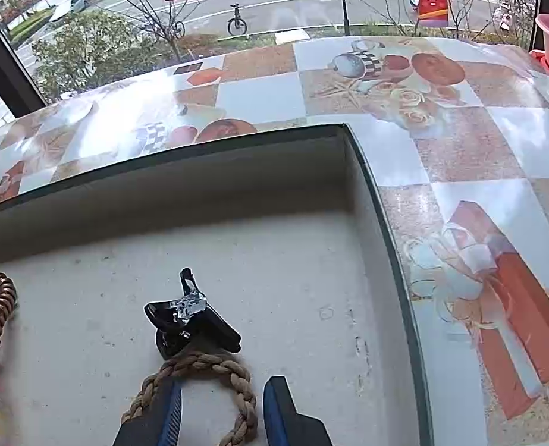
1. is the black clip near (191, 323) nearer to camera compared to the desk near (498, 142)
yes
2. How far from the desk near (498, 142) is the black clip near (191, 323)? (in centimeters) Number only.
20.2
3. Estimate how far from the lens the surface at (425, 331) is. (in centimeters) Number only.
13.4
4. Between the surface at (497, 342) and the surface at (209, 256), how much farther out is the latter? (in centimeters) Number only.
4.3
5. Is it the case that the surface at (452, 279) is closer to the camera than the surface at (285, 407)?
no
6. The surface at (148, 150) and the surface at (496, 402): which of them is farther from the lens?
surface at (148, 150)
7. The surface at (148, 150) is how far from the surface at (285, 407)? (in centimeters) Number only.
19.7
